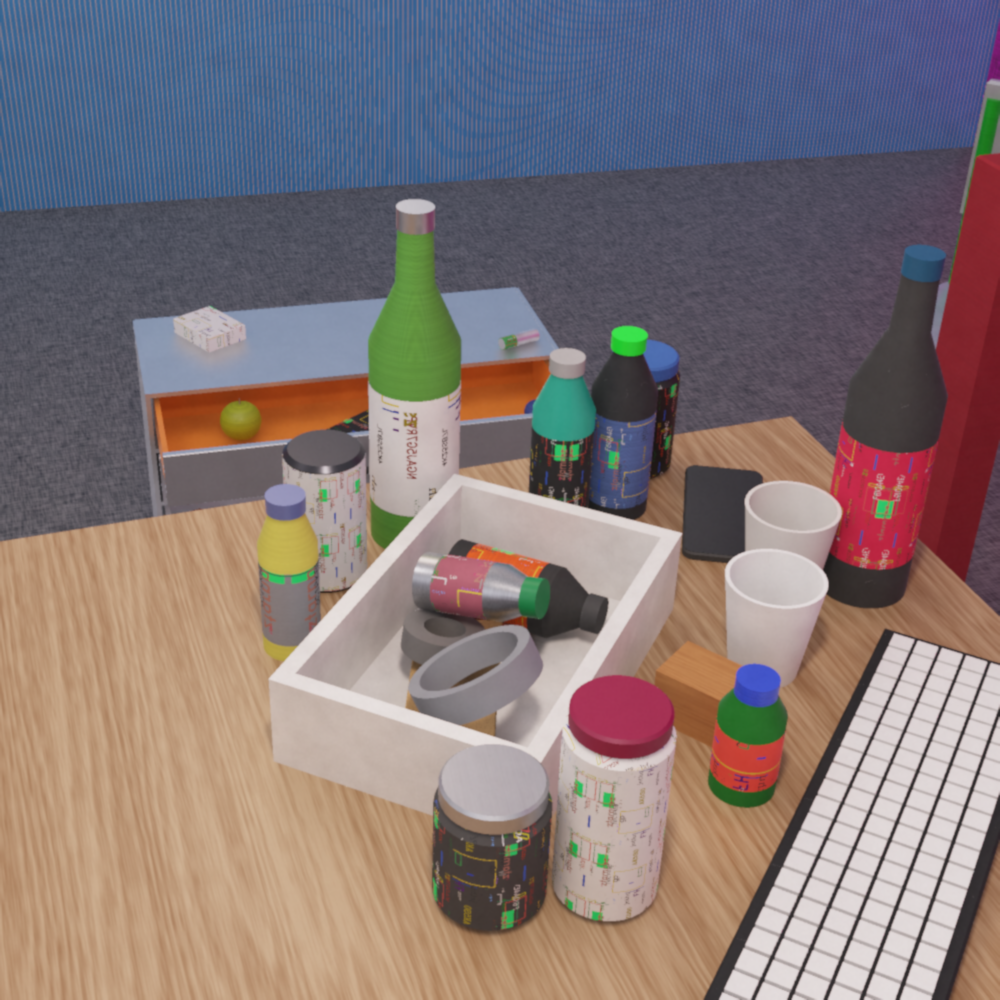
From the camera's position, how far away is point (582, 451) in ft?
4.249

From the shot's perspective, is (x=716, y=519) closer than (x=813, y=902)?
No

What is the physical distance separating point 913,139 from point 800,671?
408.3cm

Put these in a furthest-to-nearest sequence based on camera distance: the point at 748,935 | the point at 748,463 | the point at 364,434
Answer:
the point at 364,434 → the point at 748,463 → the point at 748,935

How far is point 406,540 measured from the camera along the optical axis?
119.0cm

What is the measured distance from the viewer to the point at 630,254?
4137 mm

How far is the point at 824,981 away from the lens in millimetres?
912

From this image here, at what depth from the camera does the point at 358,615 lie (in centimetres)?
112.7

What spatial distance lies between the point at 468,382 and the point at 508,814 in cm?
174.3

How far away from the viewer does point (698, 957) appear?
94.6 cm

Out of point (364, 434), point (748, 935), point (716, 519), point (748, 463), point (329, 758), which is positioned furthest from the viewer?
point (364, 434)

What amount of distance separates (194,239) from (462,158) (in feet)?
2.876

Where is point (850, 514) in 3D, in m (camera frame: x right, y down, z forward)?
(0.282, 0.012, 1.225)

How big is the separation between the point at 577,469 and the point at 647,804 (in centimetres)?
44.2

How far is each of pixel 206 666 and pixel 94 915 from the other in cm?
25.2

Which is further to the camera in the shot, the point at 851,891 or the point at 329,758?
the point at 329,758

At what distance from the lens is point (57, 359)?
3.512 metres

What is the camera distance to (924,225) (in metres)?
4.385

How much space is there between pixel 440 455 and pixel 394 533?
8.5 centimetres

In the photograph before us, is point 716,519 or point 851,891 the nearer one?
point 851,891

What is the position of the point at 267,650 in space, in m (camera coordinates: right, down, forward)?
(-0.181, 0.117, 1.182)

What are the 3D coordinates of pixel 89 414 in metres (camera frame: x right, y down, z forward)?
(-0.891, -0.185, 3.303)

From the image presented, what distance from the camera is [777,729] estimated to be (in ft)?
3.370
